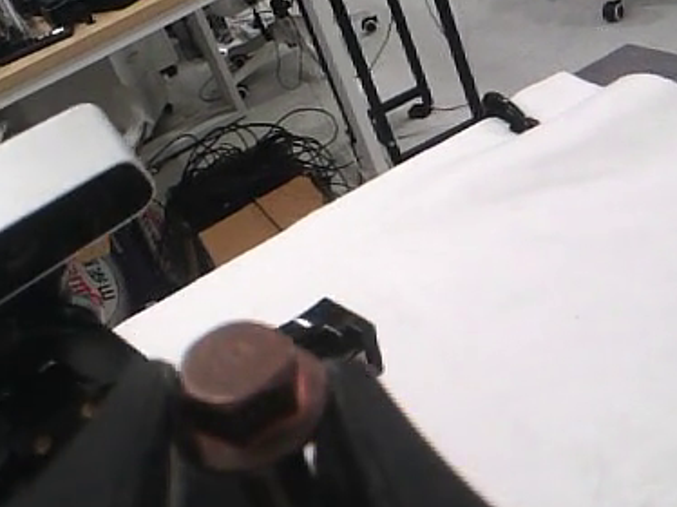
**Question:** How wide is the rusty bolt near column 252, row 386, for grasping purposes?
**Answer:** About 1.7 cm, judging by the image.

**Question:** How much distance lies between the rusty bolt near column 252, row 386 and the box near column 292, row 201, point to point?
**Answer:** Just about 195.8 cm.

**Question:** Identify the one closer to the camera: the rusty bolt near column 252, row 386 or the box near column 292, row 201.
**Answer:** That would be the rusty bolt.

